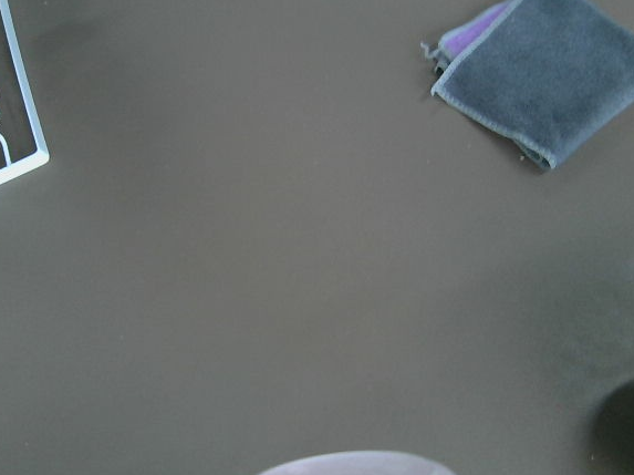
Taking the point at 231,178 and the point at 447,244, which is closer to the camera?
the point at 447,244

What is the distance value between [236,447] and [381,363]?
10.6cm

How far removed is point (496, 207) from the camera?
358 millimetres

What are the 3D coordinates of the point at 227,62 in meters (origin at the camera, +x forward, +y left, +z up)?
(0.421, 0.074, 0.145)

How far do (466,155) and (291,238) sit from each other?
0.14 metres

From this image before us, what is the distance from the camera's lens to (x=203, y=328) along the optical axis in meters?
0.35

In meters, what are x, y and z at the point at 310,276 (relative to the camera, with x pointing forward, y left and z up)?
(0.355, 0.005, -0.027)

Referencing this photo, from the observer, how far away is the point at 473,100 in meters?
0.38

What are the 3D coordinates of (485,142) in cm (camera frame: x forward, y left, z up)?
(37.5, -12.2, 6.9)

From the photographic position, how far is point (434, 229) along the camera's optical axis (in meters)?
0.36

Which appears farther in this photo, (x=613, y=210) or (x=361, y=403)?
(x=613, y=210)

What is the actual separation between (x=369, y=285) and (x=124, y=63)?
28.1 centimetres

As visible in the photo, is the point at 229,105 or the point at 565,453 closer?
the point at 565,453

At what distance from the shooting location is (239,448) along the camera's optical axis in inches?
12.72

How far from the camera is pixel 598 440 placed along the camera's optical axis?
30.6 cm

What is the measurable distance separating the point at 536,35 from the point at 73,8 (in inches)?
15.60

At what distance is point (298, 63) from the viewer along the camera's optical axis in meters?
0.41

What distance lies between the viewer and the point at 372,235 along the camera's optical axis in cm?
36.0

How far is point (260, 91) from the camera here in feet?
1.34

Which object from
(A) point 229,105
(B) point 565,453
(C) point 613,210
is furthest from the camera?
(A) point 229,105

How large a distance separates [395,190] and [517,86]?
0.12 metres

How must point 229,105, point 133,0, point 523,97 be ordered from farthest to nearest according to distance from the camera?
point 133,0 → point 229,105 → point 523,97

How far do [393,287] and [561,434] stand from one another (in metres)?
0.13
